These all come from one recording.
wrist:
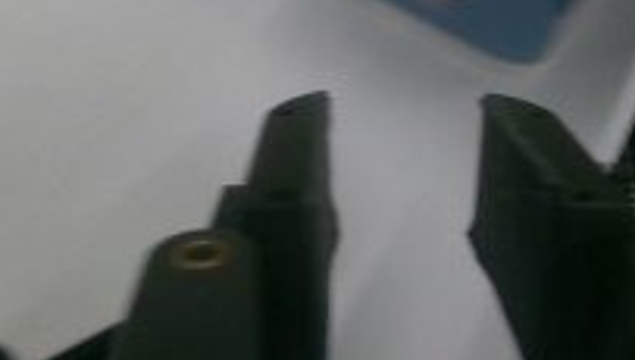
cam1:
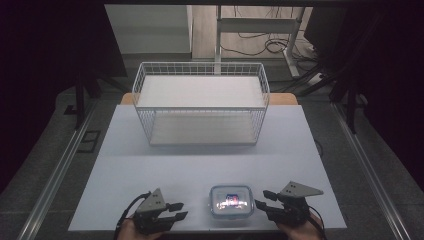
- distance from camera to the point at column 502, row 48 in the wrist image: 19.2 centimeters
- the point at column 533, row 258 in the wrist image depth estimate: 8.7 centimeters
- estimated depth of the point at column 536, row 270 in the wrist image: 8.5 centimeters
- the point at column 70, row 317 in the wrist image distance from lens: 14.1 centimeters
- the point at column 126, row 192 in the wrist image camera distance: 15.7 centimeters
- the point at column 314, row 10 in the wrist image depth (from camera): 19.6 centimeters
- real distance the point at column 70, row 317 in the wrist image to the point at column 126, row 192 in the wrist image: 3.1 centimeters
